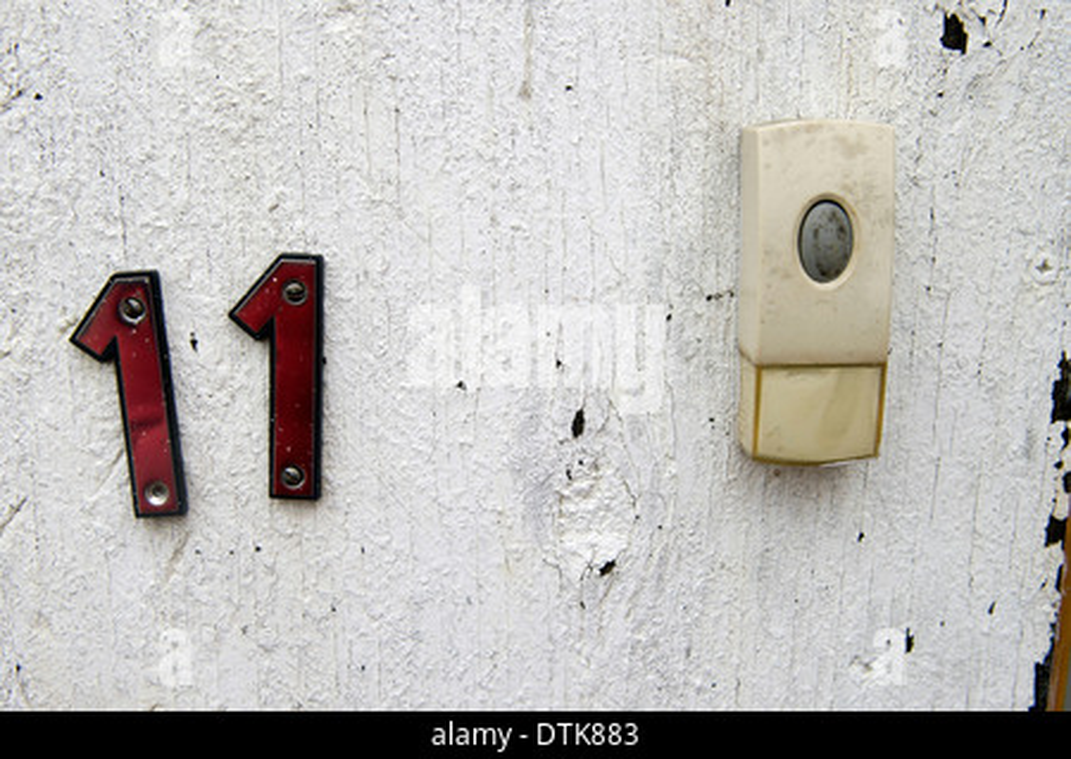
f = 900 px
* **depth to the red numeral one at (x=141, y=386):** 0.230 metres
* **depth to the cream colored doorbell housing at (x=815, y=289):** 0.213 metres
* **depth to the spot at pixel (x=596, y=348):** 0.235 metres
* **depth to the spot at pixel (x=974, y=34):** 0.227 metres
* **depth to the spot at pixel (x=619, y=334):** 0.235 metres
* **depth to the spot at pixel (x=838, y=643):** 0.249 metres
